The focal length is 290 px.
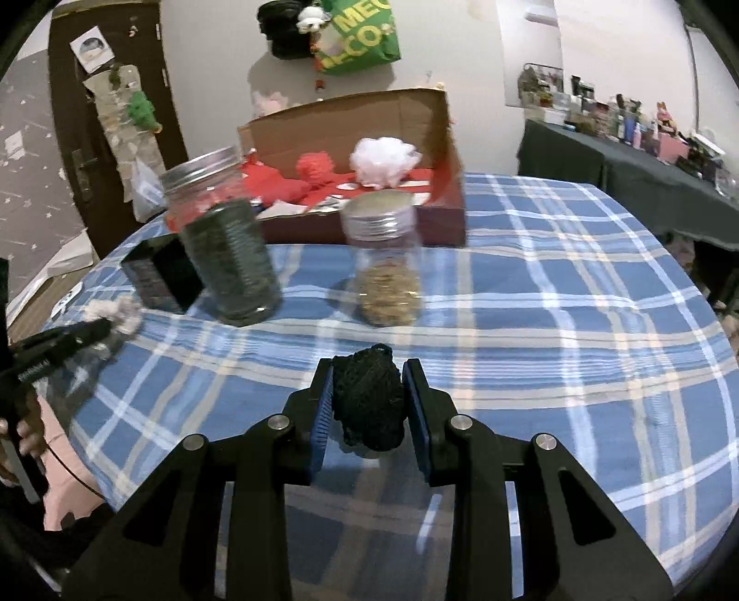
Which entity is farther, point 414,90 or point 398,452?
point 414,90

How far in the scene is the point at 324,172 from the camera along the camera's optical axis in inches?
16.22

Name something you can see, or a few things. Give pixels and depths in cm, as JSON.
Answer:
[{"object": "big jar", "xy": [227, 245], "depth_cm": 16.6}, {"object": "black knitted ball", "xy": [370, 407], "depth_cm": 10.5}, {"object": "red pompom", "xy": [314, 167], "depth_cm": 39.2}, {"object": "white puff", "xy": [384, 155], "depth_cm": 35.8}, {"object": "brown cardboard box", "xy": [351, 125], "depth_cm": 42.0}]

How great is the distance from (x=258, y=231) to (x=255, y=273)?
0.030 m

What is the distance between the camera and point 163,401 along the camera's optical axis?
154 mm

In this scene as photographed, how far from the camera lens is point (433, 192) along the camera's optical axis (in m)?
0.358

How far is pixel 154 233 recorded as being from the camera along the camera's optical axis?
0.452 m

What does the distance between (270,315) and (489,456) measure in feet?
0.606

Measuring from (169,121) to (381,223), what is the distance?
1828mm

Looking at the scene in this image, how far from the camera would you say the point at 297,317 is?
20.5 cm

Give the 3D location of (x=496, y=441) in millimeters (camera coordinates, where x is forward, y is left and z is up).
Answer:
(67, -37, -42)

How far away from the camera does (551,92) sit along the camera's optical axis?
813mm

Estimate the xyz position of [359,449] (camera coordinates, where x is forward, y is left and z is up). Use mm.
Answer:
(124, 4, -75)

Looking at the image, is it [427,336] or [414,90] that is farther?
[414,90]

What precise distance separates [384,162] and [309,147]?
184 mm

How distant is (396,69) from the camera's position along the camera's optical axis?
37.25 inches

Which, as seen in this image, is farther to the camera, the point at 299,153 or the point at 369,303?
the point at 299,153

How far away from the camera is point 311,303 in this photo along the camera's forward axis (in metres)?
0.216
